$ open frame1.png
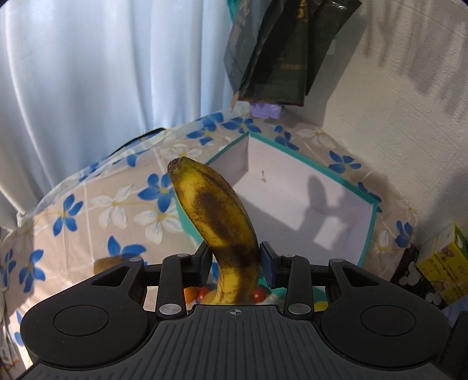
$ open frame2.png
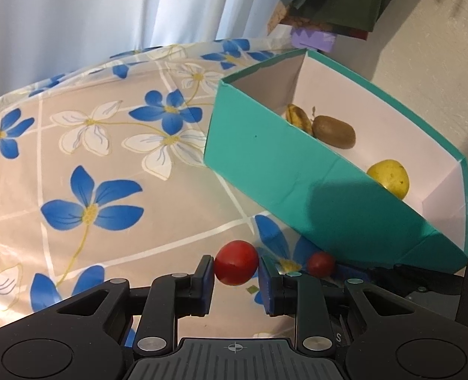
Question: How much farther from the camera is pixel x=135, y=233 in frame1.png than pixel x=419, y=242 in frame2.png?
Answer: 0.19 m.

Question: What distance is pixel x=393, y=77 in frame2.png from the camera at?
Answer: 0.55 m.

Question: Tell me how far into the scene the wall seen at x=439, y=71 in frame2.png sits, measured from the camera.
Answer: 0.45 m.

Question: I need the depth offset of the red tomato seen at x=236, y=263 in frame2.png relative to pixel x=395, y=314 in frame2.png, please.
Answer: 0.06 m.

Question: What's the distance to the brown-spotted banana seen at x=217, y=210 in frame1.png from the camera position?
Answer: 0.11 m.

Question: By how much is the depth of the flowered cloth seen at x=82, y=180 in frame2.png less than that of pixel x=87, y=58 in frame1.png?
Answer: 0.06 m.

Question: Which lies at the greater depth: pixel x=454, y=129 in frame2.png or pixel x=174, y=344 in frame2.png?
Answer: Pixel x=454, y=129 in frame2.png.

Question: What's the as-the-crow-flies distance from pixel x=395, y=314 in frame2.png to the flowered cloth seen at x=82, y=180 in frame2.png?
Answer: 0.30 m.

